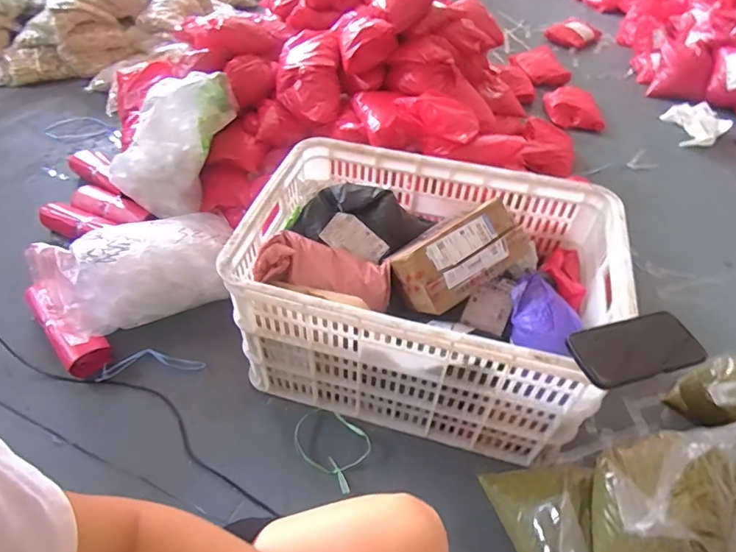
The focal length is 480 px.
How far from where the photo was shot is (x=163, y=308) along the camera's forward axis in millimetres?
942

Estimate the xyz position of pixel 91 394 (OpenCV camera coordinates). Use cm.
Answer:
(-52.7, 22.6, 89.8)

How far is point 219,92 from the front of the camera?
1.067 metres

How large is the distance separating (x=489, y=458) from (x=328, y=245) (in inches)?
18.86

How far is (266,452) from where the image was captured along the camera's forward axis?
32.89 inches

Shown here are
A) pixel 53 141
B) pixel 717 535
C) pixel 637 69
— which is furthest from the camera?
pixel 637 69

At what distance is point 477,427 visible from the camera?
0.813 m

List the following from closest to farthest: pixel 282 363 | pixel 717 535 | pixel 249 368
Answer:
pixel 717 535
pixel 282 363
pixel 249 368

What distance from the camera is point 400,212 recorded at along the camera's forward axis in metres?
0.895

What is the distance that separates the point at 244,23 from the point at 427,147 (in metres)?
0.648

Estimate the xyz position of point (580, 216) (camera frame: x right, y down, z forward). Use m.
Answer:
(0.398, -0.113, 0.920)

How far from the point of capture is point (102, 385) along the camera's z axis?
0.910m

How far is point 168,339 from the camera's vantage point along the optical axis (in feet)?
3.177

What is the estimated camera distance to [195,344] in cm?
96.6

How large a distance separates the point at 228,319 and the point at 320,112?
54.4cm

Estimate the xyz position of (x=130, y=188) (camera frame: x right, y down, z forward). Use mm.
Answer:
(-547, -203, 1091)

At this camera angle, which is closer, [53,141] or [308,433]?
[308,433]

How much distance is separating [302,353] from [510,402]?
0.339m

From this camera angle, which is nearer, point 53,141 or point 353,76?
point 353,76

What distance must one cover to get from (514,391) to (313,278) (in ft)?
1.261

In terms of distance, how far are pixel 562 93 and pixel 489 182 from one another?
3.349 ft

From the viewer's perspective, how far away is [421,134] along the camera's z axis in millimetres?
1058

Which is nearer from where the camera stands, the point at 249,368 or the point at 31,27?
the point at 249,368
